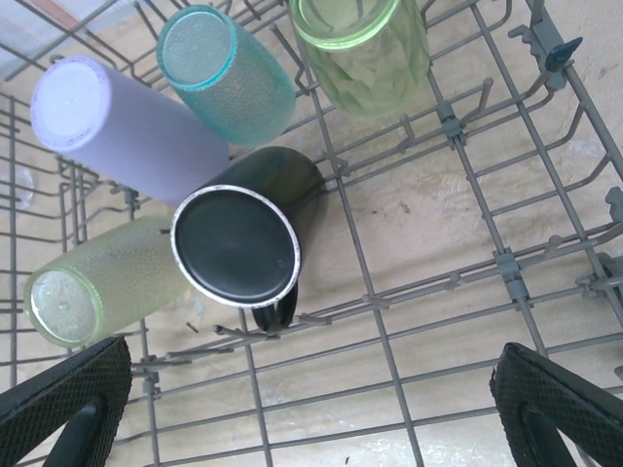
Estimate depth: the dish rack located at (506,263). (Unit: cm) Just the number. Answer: 23.3
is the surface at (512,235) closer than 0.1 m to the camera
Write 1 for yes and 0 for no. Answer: 0
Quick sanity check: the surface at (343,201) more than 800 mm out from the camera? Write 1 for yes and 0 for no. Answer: 0
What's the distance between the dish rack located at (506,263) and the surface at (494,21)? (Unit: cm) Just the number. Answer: 20.4
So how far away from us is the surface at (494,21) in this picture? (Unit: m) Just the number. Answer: 0.306
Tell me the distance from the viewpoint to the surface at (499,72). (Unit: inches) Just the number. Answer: 11.7
